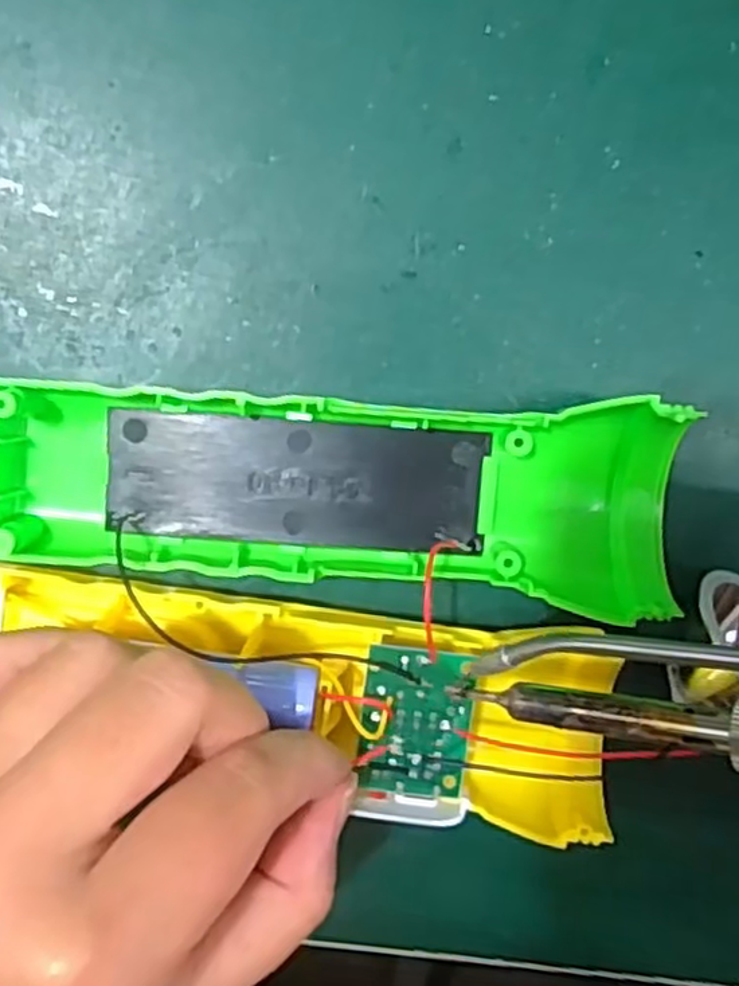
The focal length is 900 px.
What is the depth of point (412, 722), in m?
0.206
